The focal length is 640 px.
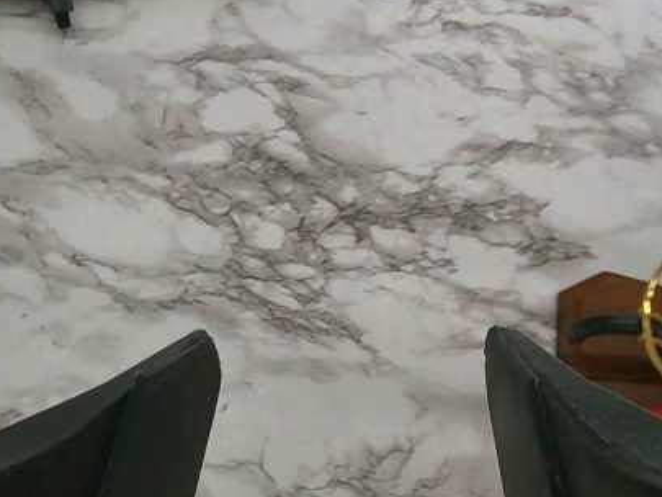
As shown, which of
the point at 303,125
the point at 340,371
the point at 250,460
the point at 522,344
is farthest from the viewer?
the point at 303,125

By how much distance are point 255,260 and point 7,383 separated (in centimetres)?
15.9

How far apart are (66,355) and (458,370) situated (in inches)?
9.64

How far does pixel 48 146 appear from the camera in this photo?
430mm

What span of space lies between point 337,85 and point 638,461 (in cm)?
45.9

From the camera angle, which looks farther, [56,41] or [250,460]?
[56,41]

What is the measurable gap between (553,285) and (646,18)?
13.12 inches

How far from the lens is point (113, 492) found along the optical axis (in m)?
0.091

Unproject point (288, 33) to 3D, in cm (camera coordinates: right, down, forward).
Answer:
(-3.3, -16.8, 51.0)

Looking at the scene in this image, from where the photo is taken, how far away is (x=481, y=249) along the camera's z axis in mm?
470

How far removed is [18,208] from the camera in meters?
0.410

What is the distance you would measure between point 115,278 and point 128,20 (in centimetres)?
20.1

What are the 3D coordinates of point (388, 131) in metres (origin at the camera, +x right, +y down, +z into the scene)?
(0.045, -0.090, 0.494)

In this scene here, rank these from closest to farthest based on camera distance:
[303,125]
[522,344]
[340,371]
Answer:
1. [522,344]
2. [340,371]
3. [303,125]

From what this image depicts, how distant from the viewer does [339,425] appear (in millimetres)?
397

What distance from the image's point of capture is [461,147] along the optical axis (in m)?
0.503

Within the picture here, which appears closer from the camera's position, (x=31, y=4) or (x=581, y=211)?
(x=31, y=4)

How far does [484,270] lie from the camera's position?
464 mm

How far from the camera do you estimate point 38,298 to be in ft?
1.280

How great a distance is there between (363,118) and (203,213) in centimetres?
14.6

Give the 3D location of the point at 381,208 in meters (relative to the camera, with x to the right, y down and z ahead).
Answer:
(0.037, -0.029, 0.465)

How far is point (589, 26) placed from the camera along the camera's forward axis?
59.5 centimetres

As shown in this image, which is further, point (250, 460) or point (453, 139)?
point (453, 139)
